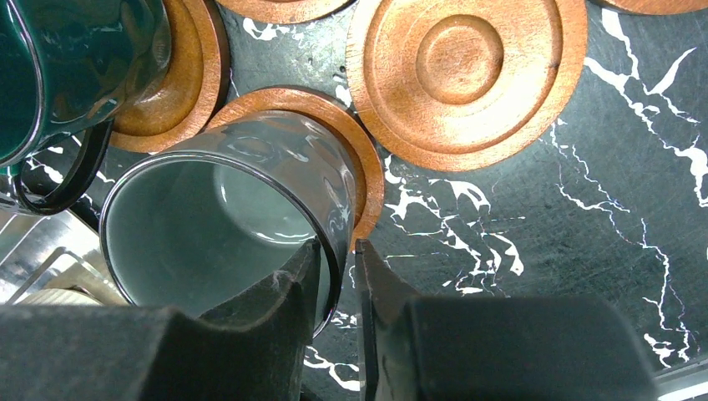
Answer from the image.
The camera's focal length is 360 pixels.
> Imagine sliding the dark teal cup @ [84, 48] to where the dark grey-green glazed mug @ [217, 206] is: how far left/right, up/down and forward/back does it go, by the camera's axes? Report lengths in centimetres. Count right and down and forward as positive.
+1.6, +5.4, +7.8
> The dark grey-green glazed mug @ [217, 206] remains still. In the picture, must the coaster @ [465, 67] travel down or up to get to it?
down
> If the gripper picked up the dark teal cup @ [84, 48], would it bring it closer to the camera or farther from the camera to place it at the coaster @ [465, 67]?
farther
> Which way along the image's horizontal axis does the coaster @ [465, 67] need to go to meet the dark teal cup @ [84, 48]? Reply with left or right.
left
